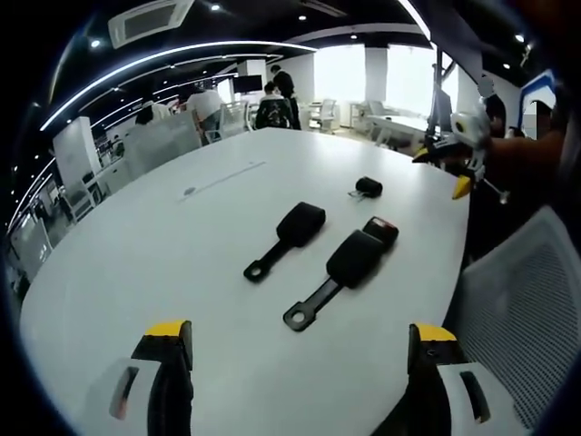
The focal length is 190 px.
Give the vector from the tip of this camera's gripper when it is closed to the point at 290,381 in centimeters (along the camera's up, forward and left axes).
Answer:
(-8.8, 3.2, 1.3)

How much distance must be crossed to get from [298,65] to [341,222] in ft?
17.256

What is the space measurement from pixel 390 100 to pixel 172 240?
14.373ft

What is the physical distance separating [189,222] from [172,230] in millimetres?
39

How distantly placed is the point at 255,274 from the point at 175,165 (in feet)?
2.337

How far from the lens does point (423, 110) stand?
8.737ft

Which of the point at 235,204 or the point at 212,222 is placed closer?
the point at 212,222

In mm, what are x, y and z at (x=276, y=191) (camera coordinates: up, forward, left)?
(87, 415, 50)

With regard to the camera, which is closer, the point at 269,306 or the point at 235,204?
the point at 269,306

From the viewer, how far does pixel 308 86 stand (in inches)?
150.21

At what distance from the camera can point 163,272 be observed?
25.1 cm

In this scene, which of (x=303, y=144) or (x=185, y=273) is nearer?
(x=185, y=273)

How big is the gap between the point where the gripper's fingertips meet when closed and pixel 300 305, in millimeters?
96

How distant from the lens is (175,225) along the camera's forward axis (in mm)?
343

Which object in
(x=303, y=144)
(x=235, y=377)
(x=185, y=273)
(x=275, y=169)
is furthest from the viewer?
(x=303, y=144)

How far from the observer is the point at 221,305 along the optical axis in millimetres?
214

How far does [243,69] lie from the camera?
2.999 meters

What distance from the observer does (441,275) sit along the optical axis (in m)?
0.223

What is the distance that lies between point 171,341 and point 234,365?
0.421 feet

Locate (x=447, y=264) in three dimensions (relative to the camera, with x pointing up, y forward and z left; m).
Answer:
(-0.053, 0.236, -0.233)

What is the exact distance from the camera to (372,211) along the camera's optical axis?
34.6 centimetres

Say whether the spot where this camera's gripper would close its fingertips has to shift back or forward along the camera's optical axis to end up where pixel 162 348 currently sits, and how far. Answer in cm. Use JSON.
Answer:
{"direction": "back", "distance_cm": 5.7}

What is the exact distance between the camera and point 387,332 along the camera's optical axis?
0.177m

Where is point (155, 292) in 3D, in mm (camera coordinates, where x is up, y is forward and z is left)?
(-94, 222, 217)

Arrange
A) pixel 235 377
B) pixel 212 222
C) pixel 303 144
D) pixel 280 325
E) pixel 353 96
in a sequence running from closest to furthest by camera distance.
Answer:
pixel 235 377, pixel 280 325, pixel 212 222, pixel 303 144, pixel 353 96

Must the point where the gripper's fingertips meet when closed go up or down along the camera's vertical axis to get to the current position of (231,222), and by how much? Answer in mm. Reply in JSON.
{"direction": "up", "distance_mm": 75}

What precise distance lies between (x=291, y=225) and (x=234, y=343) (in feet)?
0.589
